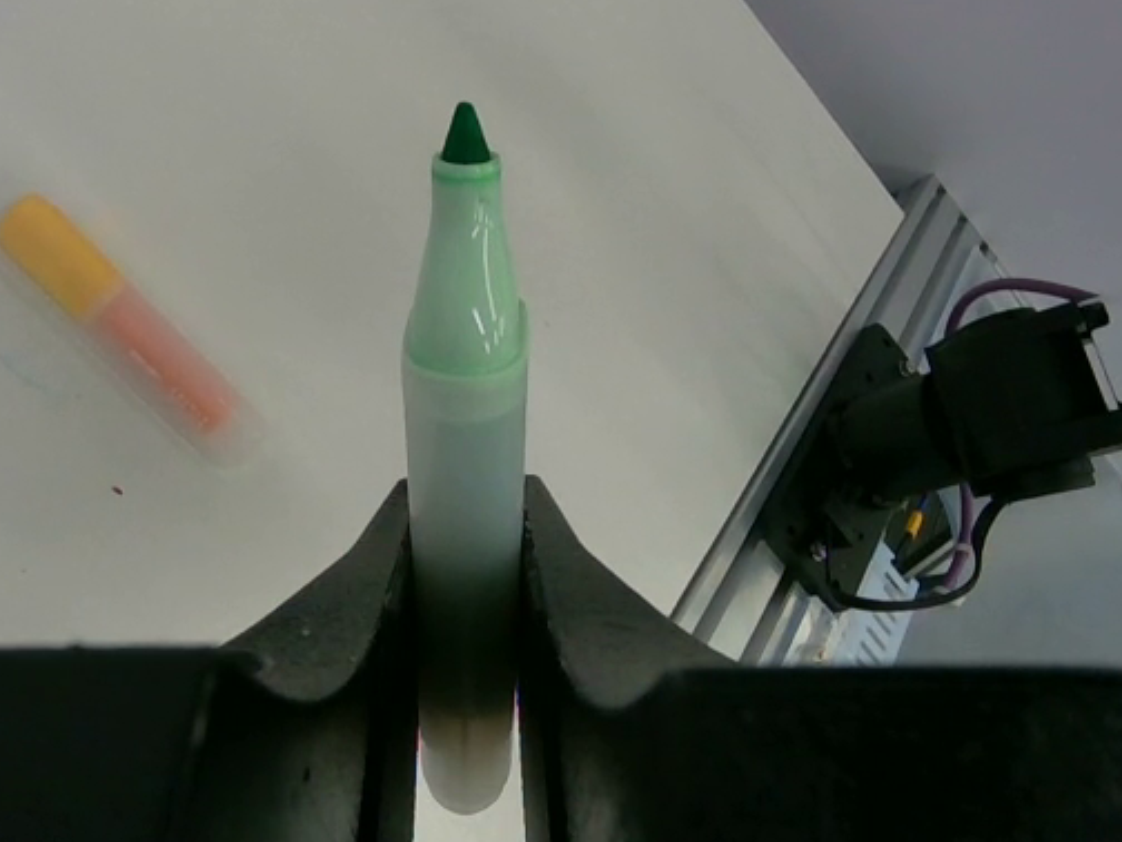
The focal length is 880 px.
Operator: If someone behind the camera can't find the pale mint green pen at (466, 337), should I say check to the right or left of the orange pen at (41, 239)?
Robot: right
Operator: If the image is given a quarter turn clockwise, would the pale mint green pen at (466, 337) end up above or below the orange pen at (41, 239)?
Robot: below
